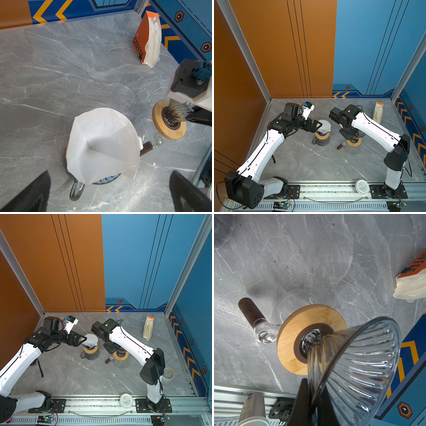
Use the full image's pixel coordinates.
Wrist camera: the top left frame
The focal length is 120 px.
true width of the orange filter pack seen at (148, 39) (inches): 4.7
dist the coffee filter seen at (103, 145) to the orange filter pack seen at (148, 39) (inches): 16.9
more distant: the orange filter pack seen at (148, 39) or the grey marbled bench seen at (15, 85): orange filter pack
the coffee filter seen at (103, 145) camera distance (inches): 9.2
